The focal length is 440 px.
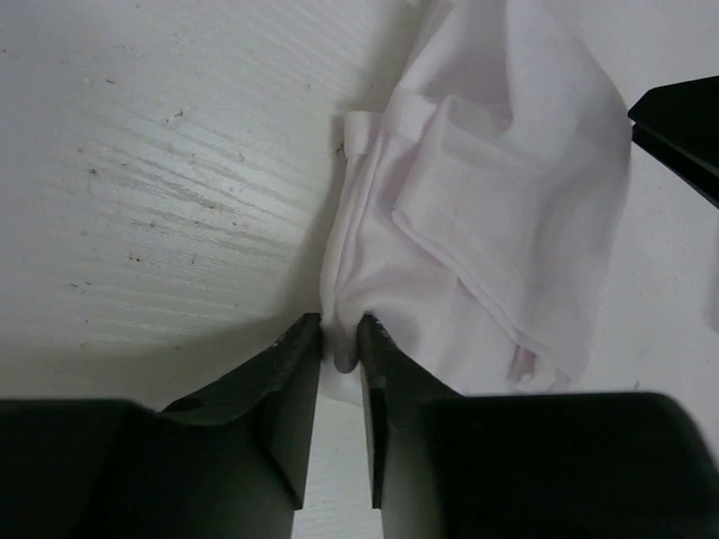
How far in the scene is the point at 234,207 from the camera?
13.5cm

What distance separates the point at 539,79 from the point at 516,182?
42mm

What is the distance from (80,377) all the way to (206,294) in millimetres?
39

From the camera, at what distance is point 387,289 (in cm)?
16.1

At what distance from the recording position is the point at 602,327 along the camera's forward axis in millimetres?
302

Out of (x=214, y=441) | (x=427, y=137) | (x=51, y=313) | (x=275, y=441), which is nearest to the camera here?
(x=214, y=441)

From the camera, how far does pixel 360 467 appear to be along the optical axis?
177 millimetres

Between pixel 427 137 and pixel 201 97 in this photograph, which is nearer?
pixel 201 97

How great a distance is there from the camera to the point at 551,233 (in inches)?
8.07

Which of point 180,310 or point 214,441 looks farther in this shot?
point 180,310

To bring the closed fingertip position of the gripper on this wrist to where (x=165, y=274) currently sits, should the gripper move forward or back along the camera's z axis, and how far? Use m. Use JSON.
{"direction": "back", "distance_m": 0.025}

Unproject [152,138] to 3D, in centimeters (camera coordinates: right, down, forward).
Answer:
(-5.5, -3.8, 11.9)

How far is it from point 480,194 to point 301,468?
0.425 ft

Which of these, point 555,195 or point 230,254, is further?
point 555,195

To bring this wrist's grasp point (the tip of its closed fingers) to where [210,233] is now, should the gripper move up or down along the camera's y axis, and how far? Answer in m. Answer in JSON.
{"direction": "up", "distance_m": 0.029}

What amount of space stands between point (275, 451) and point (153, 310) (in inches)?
2.76

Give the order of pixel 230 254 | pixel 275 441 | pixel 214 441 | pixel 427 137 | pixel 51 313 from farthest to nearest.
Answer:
pixel 427 137 → pixel 230 254 → pixel 51 313 → pixel 275 441 → pixel 214 441

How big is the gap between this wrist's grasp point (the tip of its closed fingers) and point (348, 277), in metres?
0.017

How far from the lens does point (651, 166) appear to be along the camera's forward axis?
32.5cm

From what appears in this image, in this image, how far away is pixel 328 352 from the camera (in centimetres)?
15.5

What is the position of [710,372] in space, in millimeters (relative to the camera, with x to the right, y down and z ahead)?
(396, 107, 478)

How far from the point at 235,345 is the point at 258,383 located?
0.056m

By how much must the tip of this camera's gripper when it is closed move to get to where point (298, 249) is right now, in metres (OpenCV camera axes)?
(-0.013, -0.025, 0.001)

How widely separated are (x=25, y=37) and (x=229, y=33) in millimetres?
51

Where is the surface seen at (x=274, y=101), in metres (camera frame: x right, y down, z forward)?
(-0.025, -0.056, 0.140)

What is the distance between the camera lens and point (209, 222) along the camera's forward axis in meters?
0.131

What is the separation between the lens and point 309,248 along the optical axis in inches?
6.02
